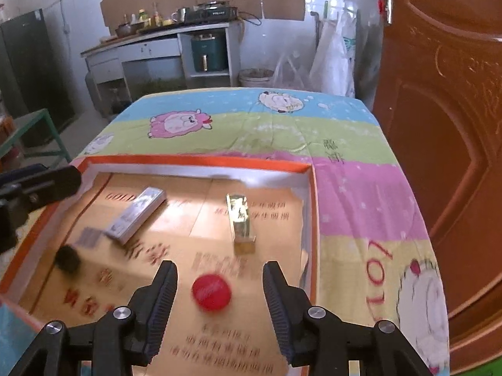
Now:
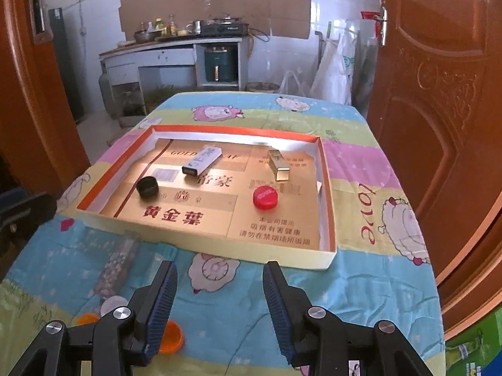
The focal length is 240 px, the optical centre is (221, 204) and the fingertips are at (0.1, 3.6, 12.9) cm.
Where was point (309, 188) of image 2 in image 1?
[288, 265]
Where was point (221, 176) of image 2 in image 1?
[155, 246]
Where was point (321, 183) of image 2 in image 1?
[308, 256]
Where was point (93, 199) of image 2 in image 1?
[13, 278]
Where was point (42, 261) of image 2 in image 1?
out of view
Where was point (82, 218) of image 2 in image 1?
[5, 301]
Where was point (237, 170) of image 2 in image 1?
[181, 231]
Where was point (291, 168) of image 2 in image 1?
[261, 227]
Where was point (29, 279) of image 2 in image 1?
out of view
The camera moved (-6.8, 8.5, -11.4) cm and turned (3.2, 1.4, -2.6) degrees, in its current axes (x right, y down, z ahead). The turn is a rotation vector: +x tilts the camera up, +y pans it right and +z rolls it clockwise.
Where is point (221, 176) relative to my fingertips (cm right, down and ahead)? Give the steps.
Match in image 1: (155, 246)
Lens distortion: small
Without the rotation = (155, 246) rotated by (-3.2, -1.4, 2.6) degrees = (146, 257)
Parallax in y = 257 − 176 = 81 px
Pixels from centre = 257 − 204 = 53 px
Depth = (focal length × move down − pixels from centre × move ahead) / parallax = (240 × 8.5 − 53 × (-11.4)) / 81 = (2040 − (-604.2)) / 81 = 2644.2 / 81 = 32.6 cm
Right of the camera = (x − centre x) × depth / focal length = (221 − 221) × 32.6 / 240 = 0.0 cm
Down from the camera = (y − centre y) × depth / focal length = (176 − 204) × 32.6 / 240 = -3.8 cm
Offset = (right, down, depth) − fingertips = (0.0, -3.8, 32.6) − (0.1, 3.6, 12.9) = (-0.1, -7.4, 19.7) cm
Would closing now pinch that exact spot? no
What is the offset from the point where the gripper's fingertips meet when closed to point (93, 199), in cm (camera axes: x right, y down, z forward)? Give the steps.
Match in image 1: (13, 278)
Lens distortion: too large to triangulate
Estimated depth ≈ 28.8 cm
Right of the camera ≈ -17.3 cm
Down from the camera ≈ -0.7 cm
Offset = (right, down, depth) − fingertips = (-17.3, -0.7, 28.8) − (0.1, 3.6, 12.9) = (-17.4, -4.3, 15.9) cm
Would closing now pinch that exact spot? no
